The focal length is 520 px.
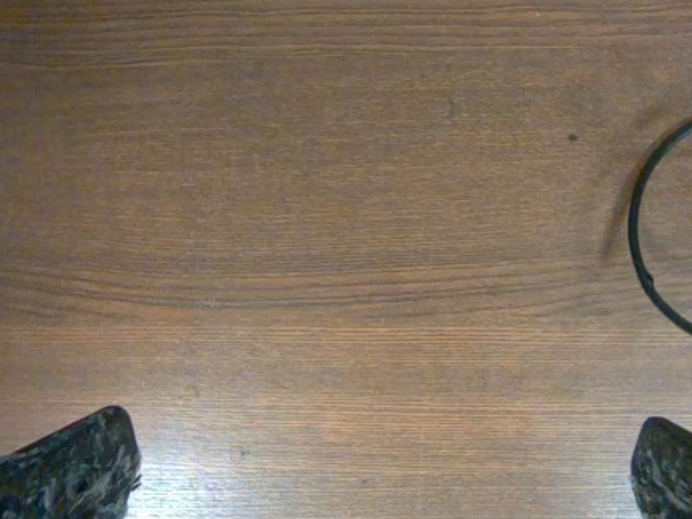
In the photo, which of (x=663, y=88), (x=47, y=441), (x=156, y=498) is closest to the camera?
(x=47, y=441)

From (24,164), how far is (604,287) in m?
0.400

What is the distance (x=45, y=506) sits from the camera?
0.242ft

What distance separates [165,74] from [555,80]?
258 mm

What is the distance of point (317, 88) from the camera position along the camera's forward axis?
1.130ft

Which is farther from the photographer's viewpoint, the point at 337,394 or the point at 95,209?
the point at 95,209

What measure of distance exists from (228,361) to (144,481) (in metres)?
0.103

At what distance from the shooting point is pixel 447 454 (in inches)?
13.09

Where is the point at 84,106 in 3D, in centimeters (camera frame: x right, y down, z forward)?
(-17.8, -10.5, 37.3)

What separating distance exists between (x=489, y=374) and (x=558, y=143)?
0.504 ft

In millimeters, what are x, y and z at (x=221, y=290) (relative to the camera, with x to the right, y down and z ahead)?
(-82, 21, 357)

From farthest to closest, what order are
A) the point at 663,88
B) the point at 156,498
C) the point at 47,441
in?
the point at 156,498
the point at 663,88
the point at 47,441

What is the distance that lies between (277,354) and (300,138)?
0.144m

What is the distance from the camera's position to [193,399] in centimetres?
36.1

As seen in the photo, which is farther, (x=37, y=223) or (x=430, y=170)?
(x=37, y=223)

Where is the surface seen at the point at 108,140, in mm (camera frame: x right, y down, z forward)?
(-161, -82, 370)

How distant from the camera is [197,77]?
0.359 meters

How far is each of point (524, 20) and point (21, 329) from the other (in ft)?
1.309

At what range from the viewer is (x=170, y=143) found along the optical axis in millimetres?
362

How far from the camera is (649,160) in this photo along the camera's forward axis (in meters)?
0.308

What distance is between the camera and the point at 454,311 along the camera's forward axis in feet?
1.085

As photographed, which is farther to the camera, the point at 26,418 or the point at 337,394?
the point at 26,418

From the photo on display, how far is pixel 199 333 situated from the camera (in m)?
0.360
